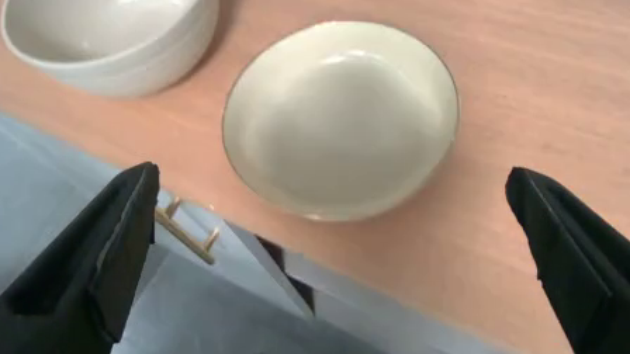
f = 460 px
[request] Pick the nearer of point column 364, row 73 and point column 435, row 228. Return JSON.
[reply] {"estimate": "point column 435, row 228"}
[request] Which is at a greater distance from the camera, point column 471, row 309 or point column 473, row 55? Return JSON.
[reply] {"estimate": "point column 473, row 55"}
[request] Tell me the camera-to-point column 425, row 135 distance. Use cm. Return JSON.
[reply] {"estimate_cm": 29.3}
